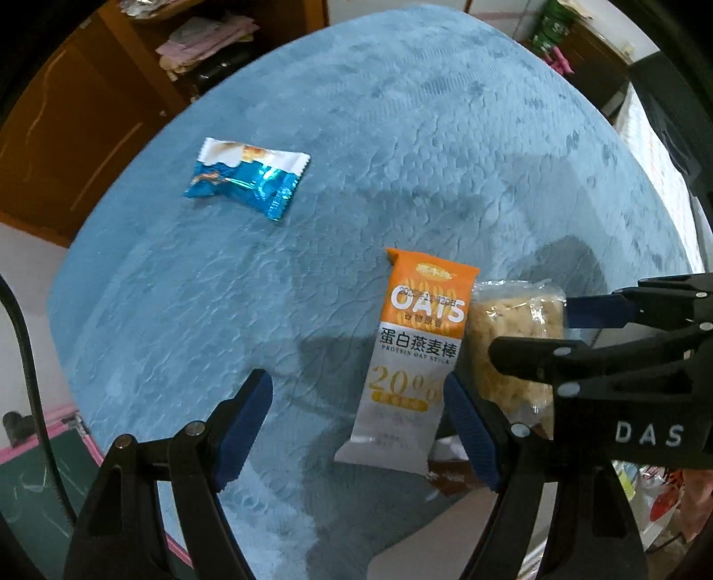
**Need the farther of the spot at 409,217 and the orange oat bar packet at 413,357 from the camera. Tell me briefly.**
The spot at 409,217.

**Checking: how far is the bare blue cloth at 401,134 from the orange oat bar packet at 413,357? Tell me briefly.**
My estimate is 147 millimetres.

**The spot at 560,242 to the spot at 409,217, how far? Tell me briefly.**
Around 118 millimetres.

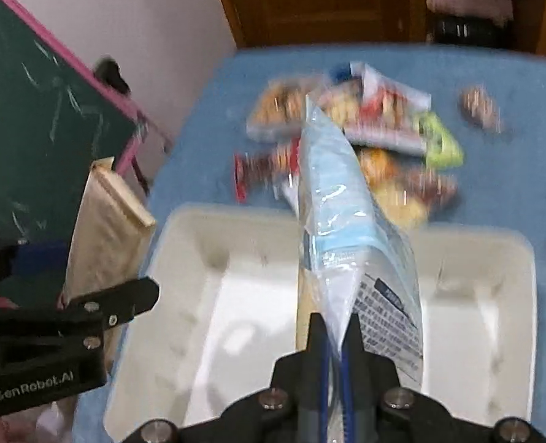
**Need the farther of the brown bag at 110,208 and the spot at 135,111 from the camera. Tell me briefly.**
The spot at 135,111.

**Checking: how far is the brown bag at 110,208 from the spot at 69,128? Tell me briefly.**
My estimate is 640 millimetres.

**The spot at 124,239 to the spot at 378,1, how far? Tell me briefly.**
Around 1609 millimetres.

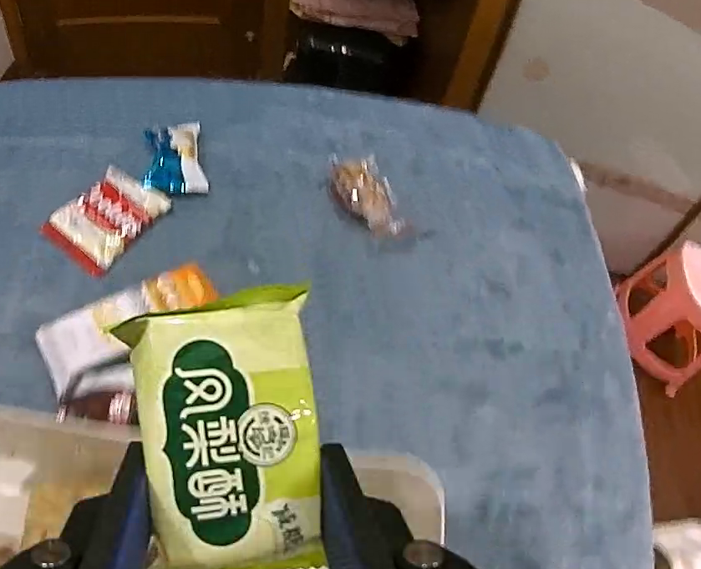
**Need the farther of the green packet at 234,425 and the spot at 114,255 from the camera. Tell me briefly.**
The spot at 114,255.

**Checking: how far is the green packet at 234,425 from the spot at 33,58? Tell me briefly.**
My estimate is 1818 millimetres.

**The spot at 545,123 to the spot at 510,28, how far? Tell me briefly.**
Around 240 millimetres.

